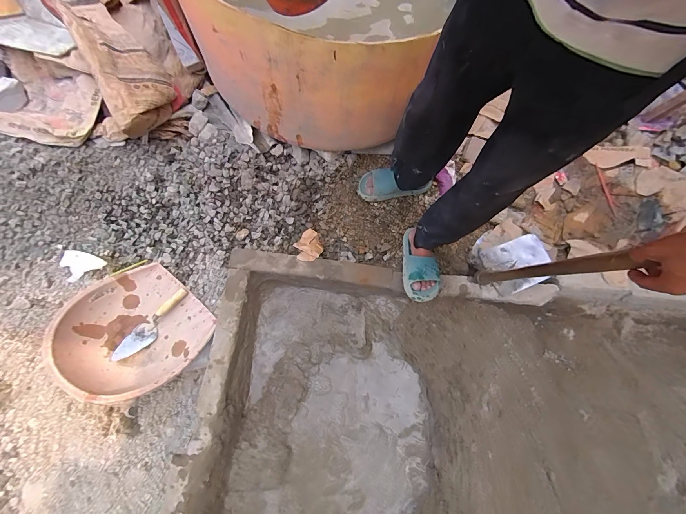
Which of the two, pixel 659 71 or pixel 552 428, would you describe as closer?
pixel 659 71

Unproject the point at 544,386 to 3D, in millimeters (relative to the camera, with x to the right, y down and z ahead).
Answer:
(833, 536, 1201)

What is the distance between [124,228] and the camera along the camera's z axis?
117.8cm

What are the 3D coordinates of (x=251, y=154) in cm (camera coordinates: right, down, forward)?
(-37.3, -41.8, 118.8)

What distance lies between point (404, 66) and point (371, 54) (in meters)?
0.10

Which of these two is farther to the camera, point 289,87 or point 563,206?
point 563,206

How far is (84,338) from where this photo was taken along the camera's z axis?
99.6cm

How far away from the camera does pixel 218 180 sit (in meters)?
1.19

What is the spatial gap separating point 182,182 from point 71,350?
2.257ft

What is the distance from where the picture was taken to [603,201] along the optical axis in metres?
1.25

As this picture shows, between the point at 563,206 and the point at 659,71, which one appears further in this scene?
the point at 563,206

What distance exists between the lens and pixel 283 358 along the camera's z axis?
3.745 feet

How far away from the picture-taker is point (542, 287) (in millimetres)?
1054

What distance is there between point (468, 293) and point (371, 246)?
1.302 feet

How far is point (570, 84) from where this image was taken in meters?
0.43

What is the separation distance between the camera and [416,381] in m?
1.06

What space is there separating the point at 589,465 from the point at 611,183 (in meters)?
1.19

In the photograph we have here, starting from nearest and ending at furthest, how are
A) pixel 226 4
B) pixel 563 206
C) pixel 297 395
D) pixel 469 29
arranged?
1. pixel 469 29
2. pixel 226 4
3. pixel 297 395
4. pixel 563 206

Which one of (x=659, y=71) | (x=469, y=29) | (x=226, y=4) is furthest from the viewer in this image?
(x=226, y=4)

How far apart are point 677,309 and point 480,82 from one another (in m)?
1.38

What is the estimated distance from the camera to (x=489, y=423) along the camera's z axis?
0.96 m

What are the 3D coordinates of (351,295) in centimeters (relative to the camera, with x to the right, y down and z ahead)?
(3.4, 16.3, 121.2)

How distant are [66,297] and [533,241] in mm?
1762
